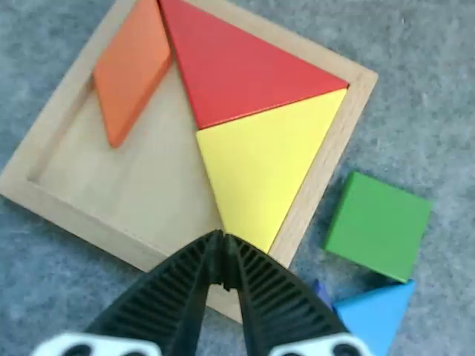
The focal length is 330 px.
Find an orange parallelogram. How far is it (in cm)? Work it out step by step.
Position in the image: (130, 70)
Endpoints: (101, 52), (156, 87)
Size in the image = √((156 - 101)² + (87 - 52)²) = 65 px
Physical size ≈ 2.7 cm
Distance from the camera = focal length · physical size / size in the image = 330 · 2.7 / 65 = 13.7 cm
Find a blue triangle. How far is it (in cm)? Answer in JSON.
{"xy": [371, 315], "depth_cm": 13.3}
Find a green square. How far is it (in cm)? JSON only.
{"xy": [378, 222], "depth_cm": 13.8}
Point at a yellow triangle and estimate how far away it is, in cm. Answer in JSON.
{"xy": [267, 163], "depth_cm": 14.0}
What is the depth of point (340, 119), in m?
0.145
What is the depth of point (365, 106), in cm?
15.7
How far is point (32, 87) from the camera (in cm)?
15.1
